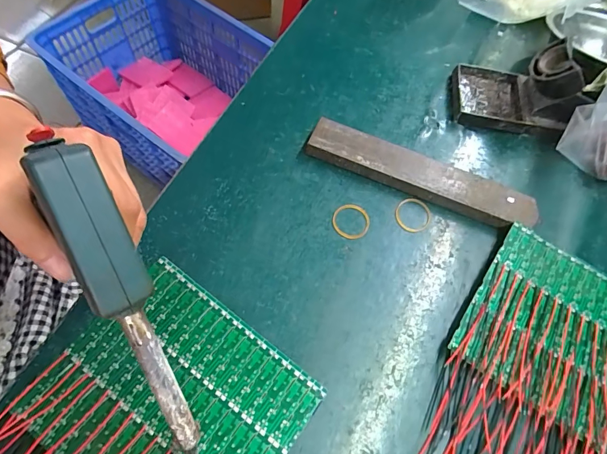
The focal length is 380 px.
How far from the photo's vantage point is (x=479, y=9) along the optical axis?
0.42 meters

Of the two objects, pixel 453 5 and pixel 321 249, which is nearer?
pixel 321 249

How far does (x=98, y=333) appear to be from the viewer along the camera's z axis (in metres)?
0.25

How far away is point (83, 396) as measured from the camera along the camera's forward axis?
0.779 feet

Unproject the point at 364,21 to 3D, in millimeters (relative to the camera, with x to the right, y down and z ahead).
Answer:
(70, -235, 439)

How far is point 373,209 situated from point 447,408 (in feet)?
0.52

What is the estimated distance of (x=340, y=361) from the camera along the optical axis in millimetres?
274

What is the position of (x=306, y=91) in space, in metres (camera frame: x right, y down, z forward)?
(0.003, -0.135, 0.382)

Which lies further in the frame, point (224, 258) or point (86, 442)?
point (224, 258)

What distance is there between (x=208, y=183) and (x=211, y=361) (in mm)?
148

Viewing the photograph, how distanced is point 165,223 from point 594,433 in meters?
0.34

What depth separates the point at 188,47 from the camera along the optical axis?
115.4cm

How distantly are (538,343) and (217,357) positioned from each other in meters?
0.23

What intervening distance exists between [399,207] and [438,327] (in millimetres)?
104

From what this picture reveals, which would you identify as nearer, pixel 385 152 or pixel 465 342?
pixel 465 342

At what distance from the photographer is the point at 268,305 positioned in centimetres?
28.7

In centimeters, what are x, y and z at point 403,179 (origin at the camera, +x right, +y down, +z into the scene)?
(8.6, -4.1, 33.0)

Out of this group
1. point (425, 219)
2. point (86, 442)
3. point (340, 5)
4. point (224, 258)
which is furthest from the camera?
point (340, 5)

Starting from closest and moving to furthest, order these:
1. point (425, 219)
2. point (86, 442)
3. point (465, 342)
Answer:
point (86, 442) < point (465, 342) < point (425, 219)

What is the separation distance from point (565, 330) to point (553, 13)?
12.81 inches

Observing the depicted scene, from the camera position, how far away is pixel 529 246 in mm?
308

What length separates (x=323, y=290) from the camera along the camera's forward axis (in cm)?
29.5

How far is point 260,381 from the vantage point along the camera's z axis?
0.825ft
